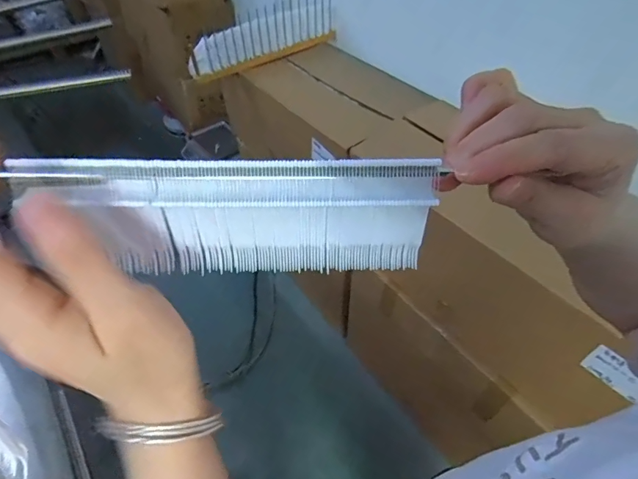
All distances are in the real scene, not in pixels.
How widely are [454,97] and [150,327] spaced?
1.03 m

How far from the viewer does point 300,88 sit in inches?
45.75

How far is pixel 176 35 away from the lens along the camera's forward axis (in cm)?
184.1

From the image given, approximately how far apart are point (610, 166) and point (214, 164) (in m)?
0.19

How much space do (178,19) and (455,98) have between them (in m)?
1.38

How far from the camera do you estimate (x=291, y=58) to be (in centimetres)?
123.7

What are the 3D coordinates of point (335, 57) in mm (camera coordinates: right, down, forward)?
(49, -555, 1256)

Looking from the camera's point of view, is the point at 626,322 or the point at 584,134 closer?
the point at 584,134

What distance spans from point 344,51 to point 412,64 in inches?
12.87

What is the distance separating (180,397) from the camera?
0.633 feet

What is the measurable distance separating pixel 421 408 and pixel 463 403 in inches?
4.33

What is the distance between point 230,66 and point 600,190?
116.6cm

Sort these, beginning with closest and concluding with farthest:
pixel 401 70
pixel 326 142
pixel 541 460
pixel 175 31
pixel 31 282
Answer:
pixel 31 282, pixel 541 460, pixel 326 142, pixel 401 70, pixel 175 31

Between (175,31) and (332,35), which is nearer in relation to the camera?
(332,35)

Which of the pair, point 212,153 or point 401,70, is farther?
point 212,153

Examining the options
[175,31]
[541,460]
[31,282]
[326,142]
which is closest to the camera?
[31,282]

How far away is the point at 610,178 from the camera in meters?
0.21

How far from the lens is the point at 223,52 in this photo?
116.0 cm

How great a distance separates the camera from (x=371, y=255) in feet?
0.80

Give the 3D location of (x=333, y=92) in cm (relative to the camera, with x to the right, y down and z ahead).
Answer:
(3.9, -41.0, 114.4)

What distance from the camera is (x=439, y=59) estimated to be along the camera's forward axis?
36.58 inches

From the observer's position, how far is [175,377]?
18.8cm

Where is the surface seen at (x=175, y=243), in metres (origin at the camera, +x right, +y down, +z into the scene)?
(-0.084, 0.002, 0.232)
